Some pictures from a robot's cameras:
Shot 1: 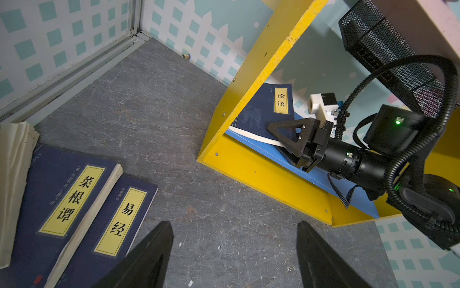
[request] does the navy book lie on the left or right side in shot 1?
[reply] left
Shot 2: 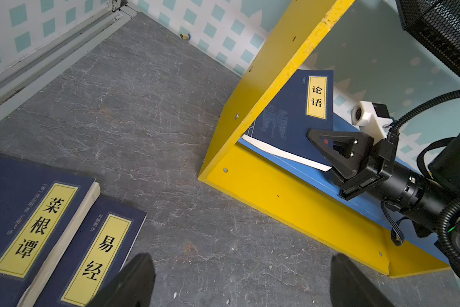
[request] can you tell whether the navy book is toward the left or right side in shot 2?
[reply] right
